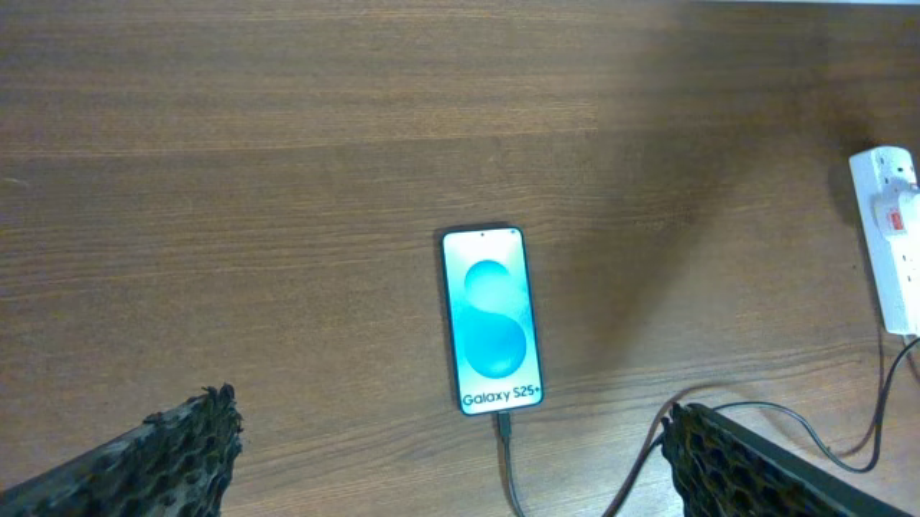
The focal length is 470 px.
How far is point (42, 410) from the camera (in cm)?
33.5
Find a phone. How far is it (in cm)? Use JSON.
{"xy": [493, 328], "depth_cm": 40.7}
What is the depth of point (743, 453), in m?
0.07
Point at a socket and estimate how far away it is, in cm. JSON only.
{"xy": [883, 171], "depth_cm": 51.0}
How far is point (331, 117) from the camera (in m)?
0.41
